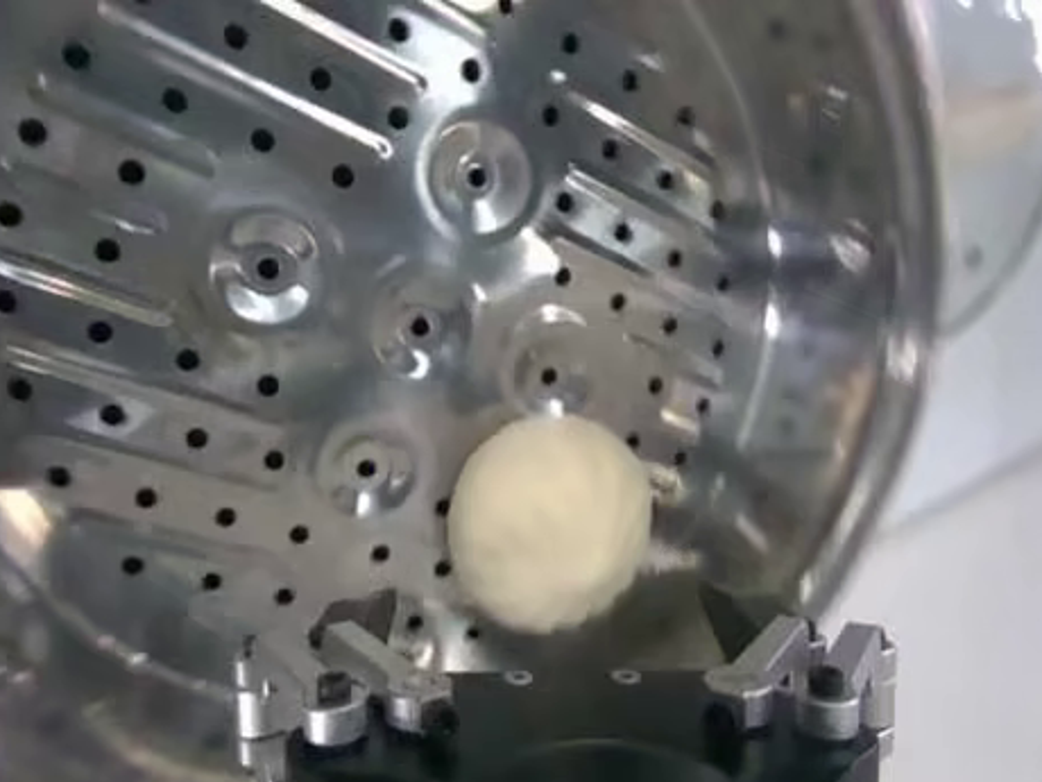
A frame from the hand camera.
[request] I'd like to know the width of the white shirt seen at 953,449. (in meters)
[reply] not found
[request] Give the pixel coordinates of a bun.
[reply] 553,522
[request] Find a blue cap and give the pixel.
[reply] not in frame
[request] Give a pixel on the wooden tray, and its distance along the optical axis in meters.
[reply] wooden tray not found
